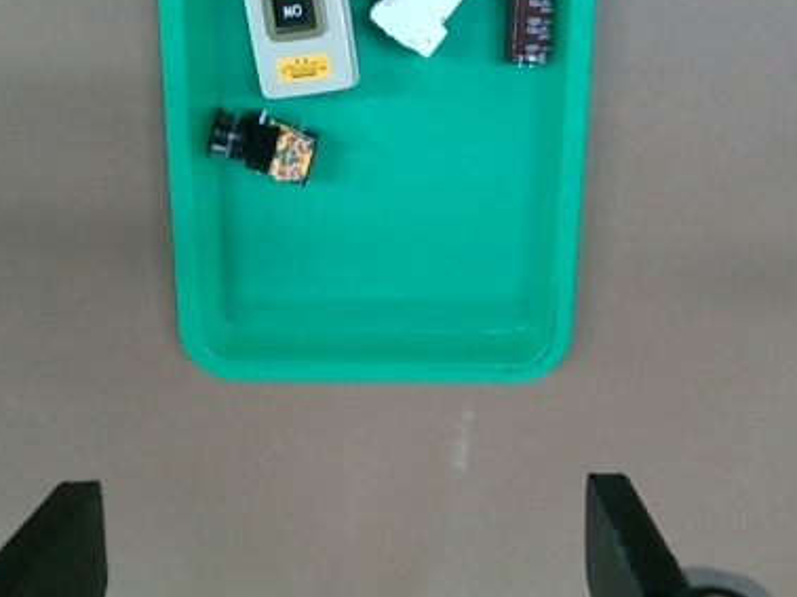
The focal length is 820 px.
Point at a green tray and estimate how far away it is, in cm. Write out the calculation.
Pixel: (420, 260)
Edges: (167, 123), (585, 123)
Apparent span = 585 - 167 = 418 px
Physical span ≈ 26.2 cm
Distance = focal length * physical span / apparent span = 820 * 26.2 / 418 = 51.4 cm
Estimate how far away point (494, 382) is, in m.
0.561
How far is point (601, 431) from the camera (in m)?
0.604
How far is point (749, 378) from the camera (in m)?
0.594
